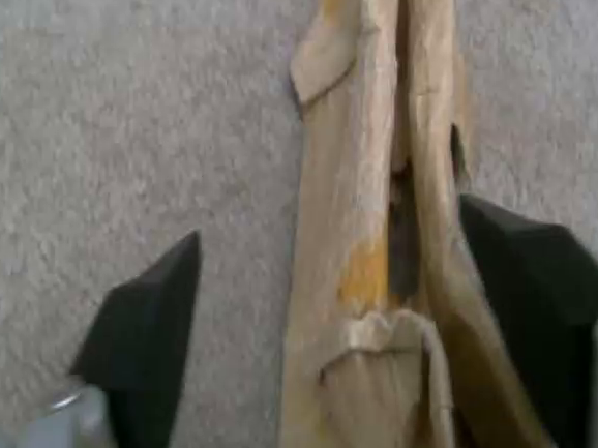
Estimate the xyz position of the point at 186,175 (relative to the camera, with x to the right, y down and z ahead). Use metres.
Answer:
(-0.039, -0.013, 0.175)

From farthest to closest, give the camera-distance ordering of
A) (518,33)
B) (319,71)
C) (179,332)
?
(518,33), (319,71), (179,332)

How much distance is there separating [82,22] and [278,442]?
0.448ft

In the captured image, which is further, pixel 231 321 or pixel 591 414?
pixel 231 321

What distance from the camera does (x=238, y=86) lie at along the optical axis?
0.635ft

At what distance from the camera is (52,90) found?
176 mm

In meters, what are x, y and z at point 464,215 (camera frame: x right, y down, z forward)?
(0.037, -0.001, 0.115)

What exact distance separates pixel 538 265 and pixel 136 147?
0.132 m

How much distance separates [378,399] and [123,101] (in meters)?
0.125

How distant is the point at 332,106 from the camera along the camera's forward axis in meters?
0.163

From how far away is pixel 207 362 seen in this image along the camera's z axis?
15.3 cm

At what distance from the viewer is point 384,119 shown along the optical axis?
124 millimetres

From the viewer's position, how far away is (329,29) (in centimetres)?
17.9

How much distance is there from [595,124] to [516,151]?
0.158 feet

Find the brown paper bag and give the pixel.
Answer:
(390, 229)

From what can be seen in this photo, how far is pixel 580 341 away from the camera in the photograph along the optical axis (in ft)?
0.259

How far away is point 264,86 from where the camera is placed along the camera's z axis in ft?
0.644

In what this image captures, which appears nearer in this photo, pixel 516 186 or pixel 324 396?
pixel 324 396
